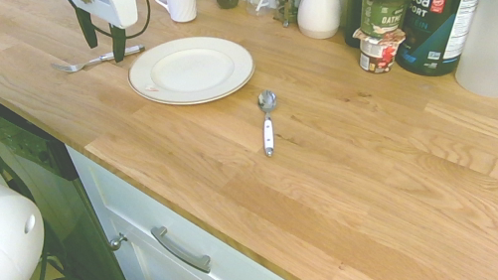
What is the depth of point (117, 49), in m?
0.777
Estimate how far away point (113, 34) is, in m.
0.752
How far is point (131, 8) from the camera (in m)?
0.707
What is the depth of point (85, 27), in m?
0.805
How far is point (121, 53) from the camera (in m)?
0.793
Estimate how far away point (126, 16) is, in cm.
70.4
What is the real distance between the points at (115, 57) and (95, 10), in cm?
9.9
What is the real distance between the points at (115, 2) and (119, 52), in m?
0.133
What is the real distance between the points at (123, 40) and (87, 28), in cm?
9.7
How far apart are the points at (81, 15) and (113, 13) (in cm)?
13.6
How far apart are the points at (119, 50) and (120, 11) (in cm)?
11.3
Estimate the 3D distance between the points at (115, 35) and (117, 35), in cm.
0.5
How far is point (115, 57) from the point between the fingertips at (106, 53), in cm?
5.0
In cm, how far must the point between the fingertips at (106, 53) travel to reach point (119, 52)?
5.7
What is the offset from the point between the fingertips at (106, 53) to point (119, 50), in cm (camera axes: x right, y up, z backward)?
4.3, 0.0, 4.2
